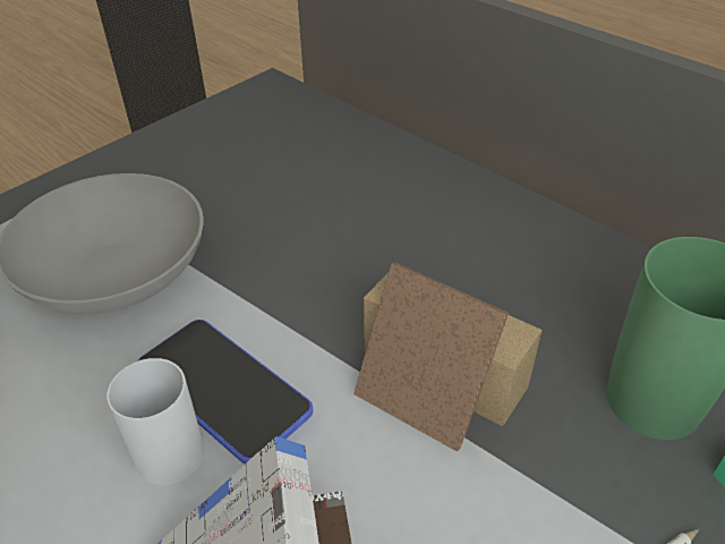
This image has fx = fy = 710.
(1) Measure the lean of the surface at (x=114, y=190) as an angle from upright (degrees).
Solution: 28
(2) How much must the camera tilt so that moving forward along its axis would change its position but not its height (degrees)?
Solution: 43
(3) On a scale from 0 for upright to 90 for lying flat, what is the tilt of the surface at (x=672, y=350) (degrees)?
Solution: 0
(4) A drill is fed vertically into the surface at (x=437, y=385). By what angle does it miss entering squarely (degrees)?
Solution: 63
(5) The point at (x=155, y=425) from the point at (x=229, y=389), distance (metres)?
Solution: 0.101
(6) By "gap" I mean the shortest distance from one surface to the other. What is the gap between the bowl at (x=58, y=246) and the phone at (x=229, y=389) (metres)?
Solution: 0.037
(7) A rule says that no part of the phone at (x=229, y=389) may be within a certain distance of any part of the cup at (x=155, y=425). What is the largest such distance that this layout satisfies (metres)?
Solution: 0.006
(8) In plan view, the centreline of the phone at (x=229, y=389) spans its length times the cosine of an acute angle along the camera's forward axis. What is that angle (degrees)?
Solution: 47
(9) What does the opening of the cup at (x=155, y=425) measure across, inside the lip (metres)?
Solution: 0.047
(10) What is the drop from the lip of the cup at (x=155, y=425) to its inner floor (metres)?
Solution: 0.073
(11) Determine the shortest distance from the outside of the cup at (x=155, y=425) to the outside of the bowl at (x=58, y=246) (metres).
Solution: 0.102
